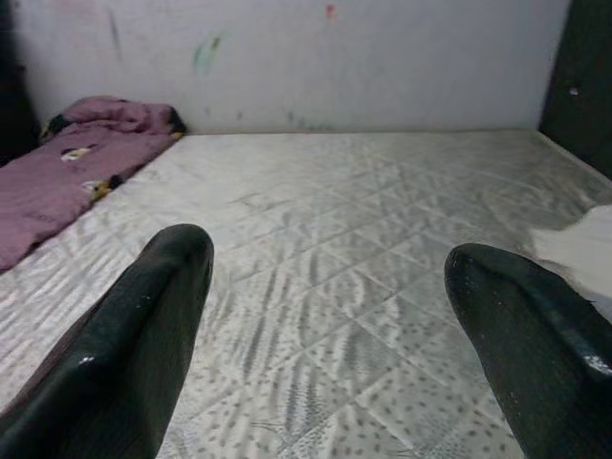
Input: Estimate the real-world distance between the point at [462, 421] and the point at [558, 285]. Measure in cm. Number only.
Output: 45.1
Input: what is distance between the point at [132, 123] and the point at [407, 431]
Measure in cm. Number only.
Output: 129.8
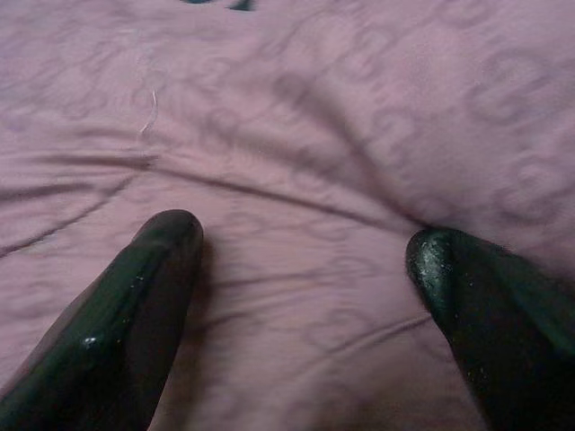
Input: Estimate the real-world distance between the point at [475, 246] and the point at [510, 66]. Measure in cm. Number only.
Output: 4.1
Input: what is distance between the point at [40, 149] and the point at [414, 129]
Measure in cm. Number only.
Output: 11.5
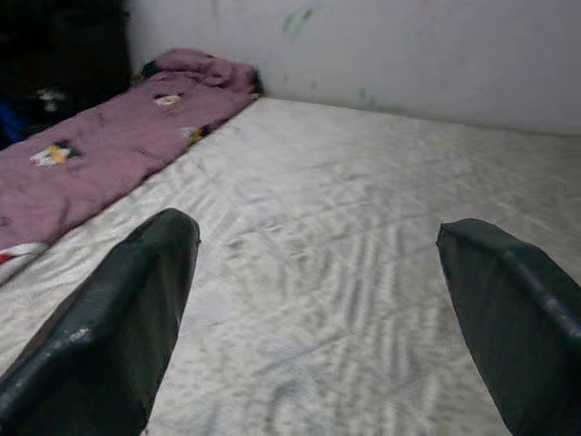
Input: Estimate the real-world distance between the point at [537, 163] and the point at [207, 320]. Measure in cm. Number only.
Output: 105.2
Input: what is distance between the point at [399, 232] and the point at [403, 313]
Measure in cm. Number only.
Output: 21.6
